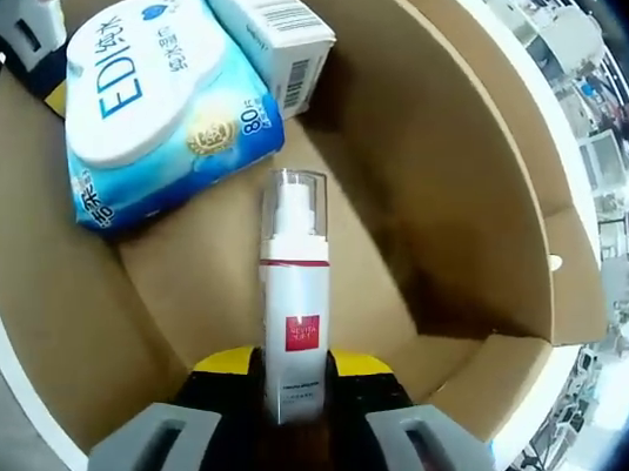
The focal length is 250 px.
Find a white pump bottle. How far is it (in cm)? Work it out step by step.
Position in the image: (293, 304)
Edges: (262, 297), (329, 297)
Size in pixels = 329 - 262 = 67 px
Actual size ~ 2.8 cm
Distance = focal length * actual size / size in pixels = 250 * 2.8 / 67 = 10.4 cm
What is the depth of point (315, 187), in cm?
10.7
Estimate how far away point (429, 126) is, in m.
0.076
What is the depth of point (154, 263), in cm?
11.7
